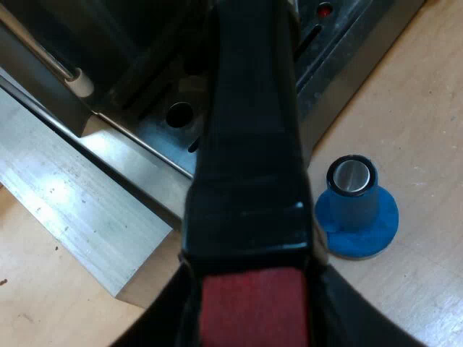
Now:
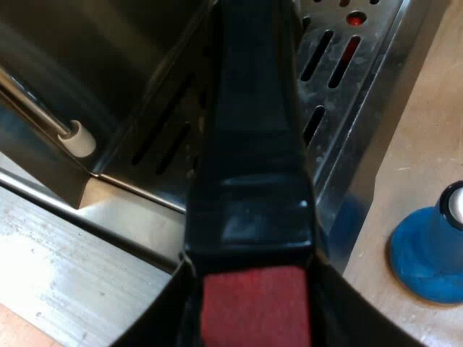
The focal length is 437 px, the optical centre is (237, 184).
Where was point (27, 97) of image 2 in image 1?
[39, 48]
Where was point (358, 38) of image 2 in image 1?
[320, 27]
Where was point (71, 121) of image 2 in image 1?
[75, 69]
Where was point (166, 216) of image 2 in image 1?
[138, 152]
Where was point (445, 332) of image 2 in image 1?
hidden
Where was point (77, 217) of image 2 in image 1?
[78, 144]
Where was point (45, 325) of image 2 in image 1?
[41, 217]
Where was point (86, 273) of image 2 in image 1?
[76, 185]
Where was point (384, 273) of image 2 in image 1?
hidden
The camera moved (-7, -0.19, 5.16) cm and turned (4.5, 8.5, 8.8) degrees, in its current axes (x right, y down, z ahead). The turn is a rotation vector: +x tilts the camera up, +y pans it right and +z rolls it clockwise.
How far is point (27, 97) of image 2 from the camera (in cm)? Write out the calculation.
Match in image 1: (39, 48)
Lens distortion: small
Corrected for the turn = (39, 48) rotated by (-4.5, -8.5, -8.8) degrees = (-58, 114)
Parallax in x = -58 - 27 = -85 px
Pixels from centre = -58 - 237 = -295 px
Depth = (focal length · move right - pixels from centre · move ahead) / parallax = (437 · (-7) - (-295) · 5.16) / (-85) = (-3059 - (-1522.2)) / (-85) = -1536.8 / (-85) = 18.1 cm
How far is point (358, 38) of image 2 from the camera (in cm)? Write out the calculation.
Match in image 1: (320, 27)
Lens distortion: small
Corrected for the turn = (320, 27) rotated by (-4.5, -8.5, -8.8) degrees = (232, 61)
Parallax in x = 232 - 358 = -126 px
Pixels from centre = 232 - 237 = -5 px
Depth = (focal length · move right - pixels from centre · move ahead) / parallax = (437 · (-7) - (-5) · 5.16) / (-126) = (-3059 - (-25.8)) / (-126) = -3033.2 / (-126) = 24.1 cm
